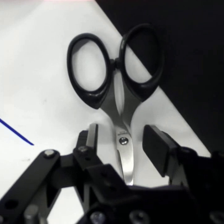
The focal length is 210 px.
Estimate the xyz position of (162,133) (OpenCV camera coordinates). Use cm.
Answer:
(3.3, 1.4, 14.7)

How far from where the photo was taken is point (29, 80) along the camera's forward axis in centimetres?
13.9

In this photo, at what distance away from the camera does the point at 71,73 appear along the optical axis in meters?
0.137

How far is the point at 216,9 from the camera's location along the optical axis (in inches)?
5.32

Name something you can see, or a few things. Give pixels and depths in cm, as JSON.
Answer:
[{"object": "black mat", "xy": [211, 37], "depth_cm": 14.2}]

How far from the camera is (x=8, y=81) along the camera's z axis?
5.39 inches

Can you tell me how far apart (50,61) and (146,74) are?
6.4 centimetres

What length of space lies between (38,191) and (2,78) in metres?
0.085

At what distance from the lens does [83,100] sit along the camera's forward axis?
14.7cm

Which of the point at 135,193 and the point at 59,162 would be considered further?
the point at 59,162

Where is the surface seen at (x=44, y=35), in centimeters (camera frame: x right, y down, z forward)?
(-4.1, -4.7, 12.7)

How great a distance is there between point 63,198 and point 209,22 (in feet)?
0.585

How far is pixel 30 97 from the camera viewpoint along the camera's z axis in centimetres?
14.4

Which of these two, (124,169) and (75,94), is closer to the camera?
(75,94)

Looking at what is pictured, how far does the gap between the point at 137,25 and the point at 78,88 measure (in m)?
0.053

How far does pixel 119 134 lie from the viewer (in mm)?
165

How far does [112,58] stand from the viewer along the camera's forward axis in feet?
0.458

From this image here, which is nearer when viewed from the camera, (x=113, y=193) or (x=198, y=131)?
(x=113, y=193)
